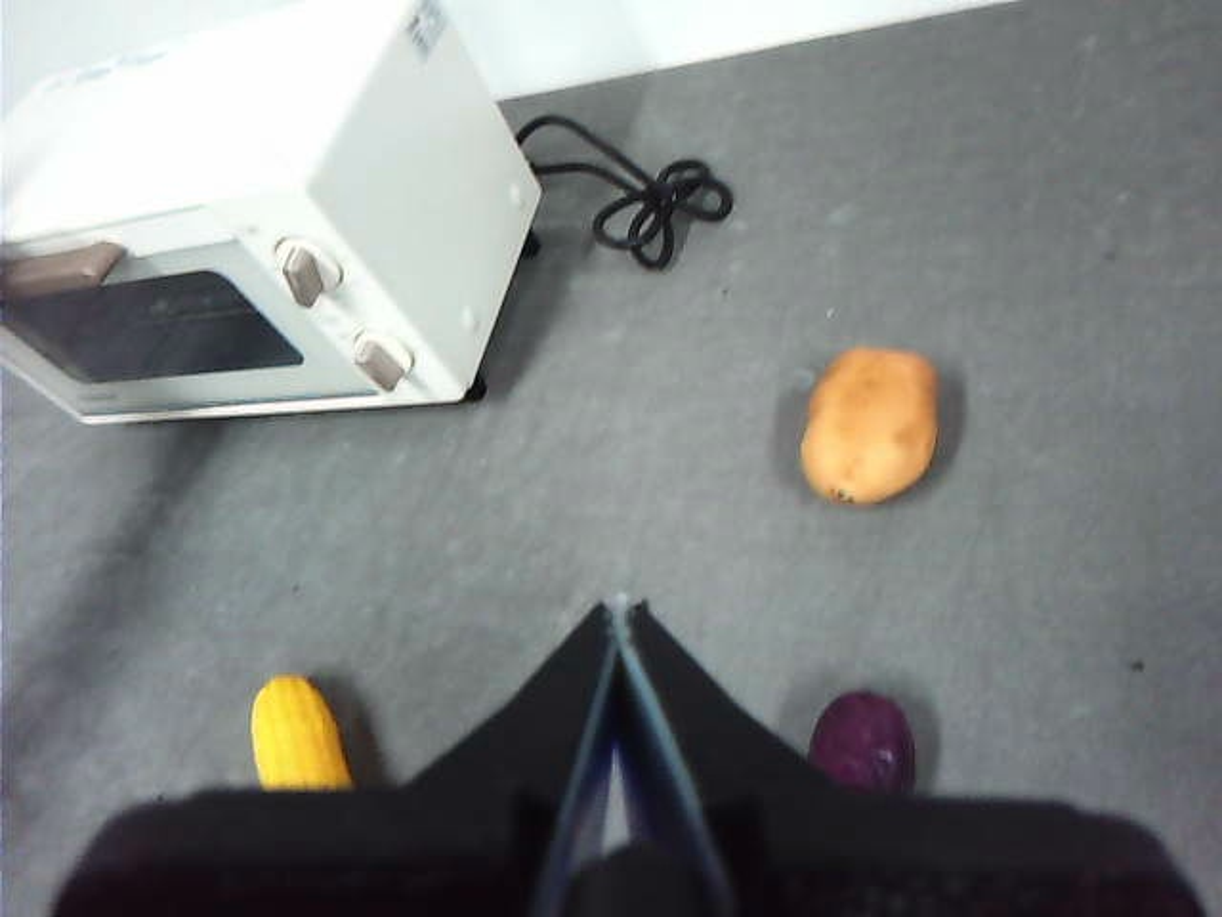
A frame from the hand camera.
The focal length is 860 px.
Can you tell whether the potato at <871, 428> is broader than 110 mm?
no
